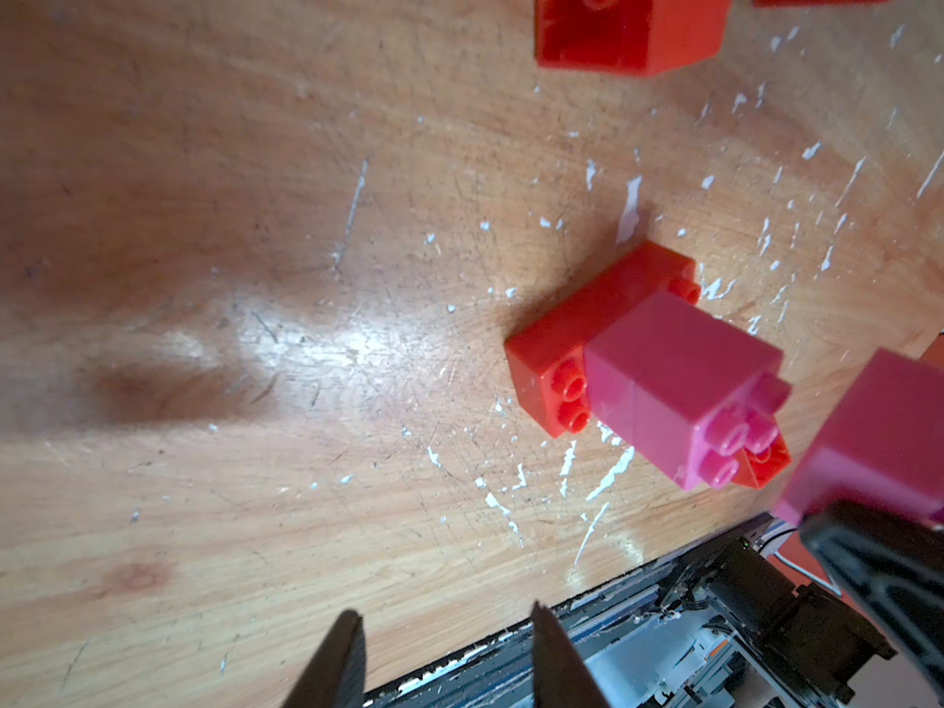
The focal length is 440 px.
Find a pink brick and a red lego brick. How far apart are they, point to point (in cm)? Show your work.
Pink brick: at (684, 386), depth ≈ 11.5 cm
Red lego brick: at (610, 37), depth ≈ 8.3 cm
Offset in the image plane ≈ 6.9 cm
Depth offset = 11.5 − 8.3 = 3.2 cm
Straight-line distance = √(offset in the image plane² + depth offset²) = √(6.9² + 3.2²) = 7.6 cm
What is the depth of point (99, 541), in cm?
10.4
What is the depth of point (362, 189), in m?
0.09
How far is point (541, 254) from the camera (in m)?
0.13
